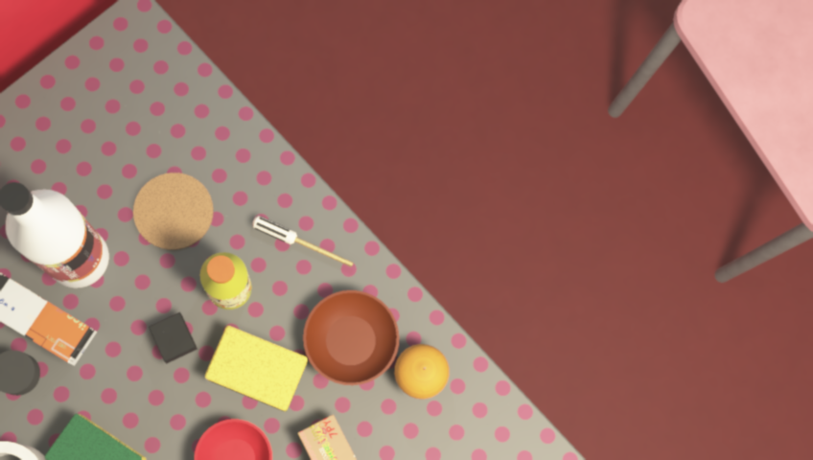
- In this image, is the block seen at <173, 337> narrower than 0.06 ft? Answer yes or no.
- No
- the sponge seen at <256, 368> how wide
- 0.2 ft
- wondering how long the sponge seen at <256, 368> is
- 0.3 ft
- Work out how far the sponge seen at <256, 368> is from the camera's viewpoint.
- 4.4 ft
